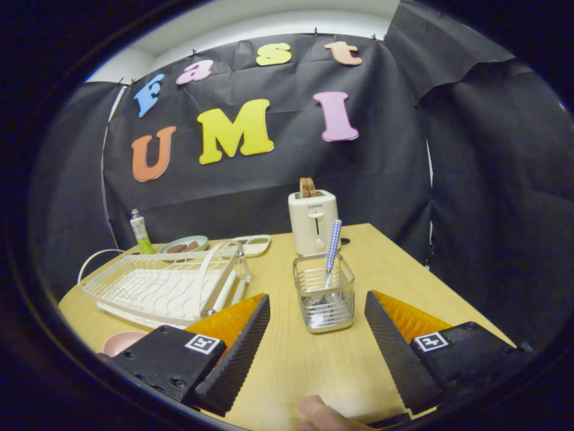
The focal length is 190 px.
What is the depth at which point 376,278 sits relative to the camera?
12.78 inches

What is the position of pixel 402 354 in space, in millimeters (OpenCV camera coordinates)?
(48, 73, 52)

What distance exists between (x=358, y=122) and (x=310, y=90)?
0.290m

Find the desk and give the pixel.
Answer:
(301, 366)

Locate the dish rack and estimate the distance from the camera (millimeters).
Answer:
(166, 288), 362 millimeters

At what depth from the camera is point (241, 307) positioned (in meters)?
0.117

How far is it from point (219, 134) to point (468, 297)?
4.365ft

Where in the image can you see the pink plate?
[123, 342]

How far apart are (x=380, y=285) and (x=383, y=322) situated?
0.825 feet

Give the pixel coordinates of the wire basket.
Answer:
(323, 299)

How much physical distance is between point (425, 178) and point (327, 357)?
88.7 cm

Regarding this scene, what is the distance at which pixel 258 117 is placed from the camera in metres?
0.737

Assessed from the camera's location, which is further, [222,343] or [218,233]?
[218,233]

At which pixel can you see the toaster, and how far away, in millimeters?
[313,220], 450 millimeters

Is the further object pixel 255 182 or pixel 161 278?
pixel 255 182

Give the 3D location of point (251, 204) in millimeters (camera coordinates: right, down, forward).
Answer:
(-149, -53, 793)

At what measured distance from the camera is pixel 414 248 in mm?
778

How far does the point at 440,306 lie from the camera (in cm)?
18.8

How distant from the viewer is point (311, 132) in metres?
0.736

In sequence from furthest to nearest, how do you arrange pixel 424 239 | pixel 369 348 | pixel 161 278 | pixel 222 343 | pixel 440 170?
1. pixel 424 239
2. pixel 440 170
3. pixel 161 278
4. pixel 369 348
5. pixel 222 343

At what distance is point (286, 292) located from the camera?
342 millimetres

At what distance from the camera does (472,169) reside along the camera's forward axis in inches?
16.29

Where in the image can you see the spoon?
[332,252]
